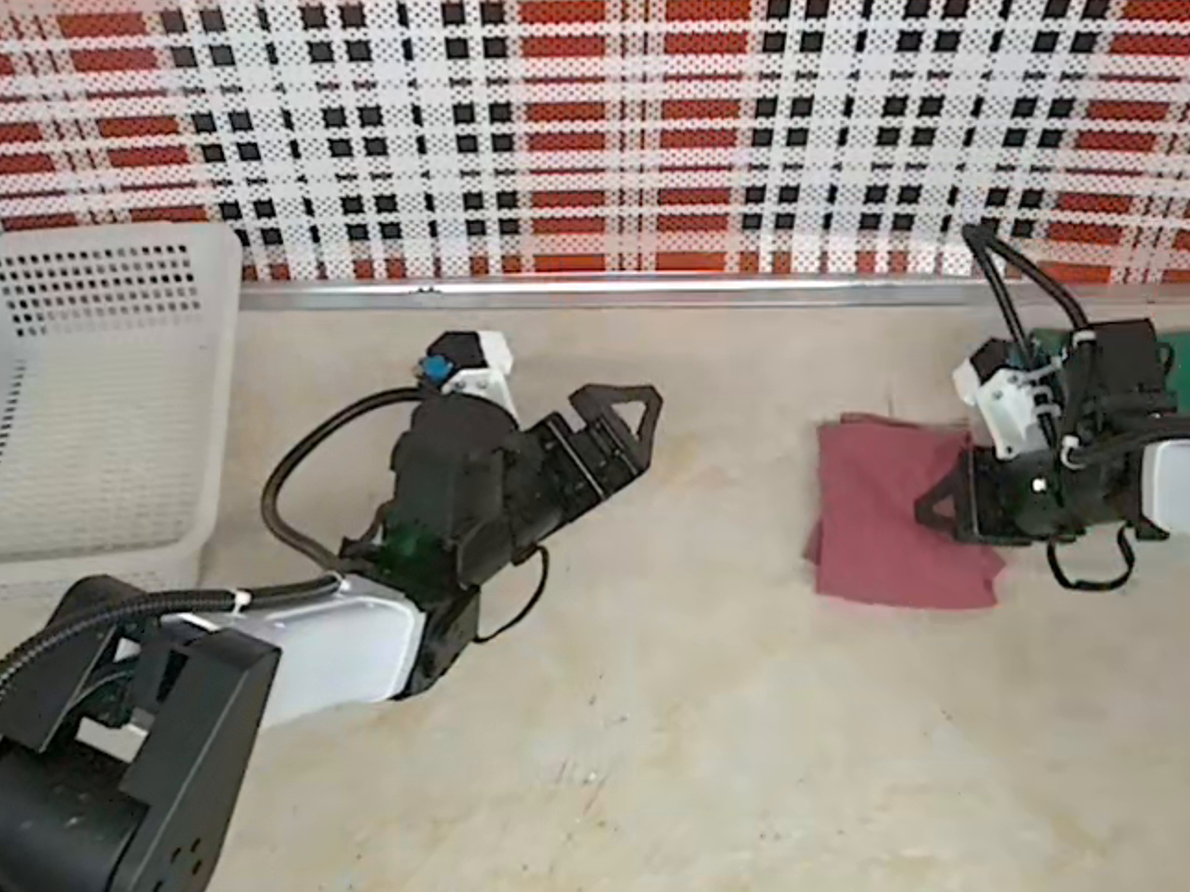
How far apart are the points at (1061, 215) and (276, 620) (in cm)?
89.0
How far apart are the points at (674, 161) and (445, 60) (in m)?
0.22
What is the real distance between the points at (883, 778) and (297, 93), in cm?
71.1
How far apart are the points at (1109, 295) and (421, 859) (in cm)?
80.9
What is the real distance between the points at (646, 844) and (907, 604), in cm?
27.7
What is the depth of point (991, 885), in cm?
89.2
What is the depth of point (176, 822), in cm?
50.8
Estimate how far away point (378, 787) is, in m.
0.94
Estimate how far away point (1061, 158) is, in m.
1.19
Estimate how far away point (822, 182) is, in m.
1.23
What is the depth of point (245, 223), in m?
1.23
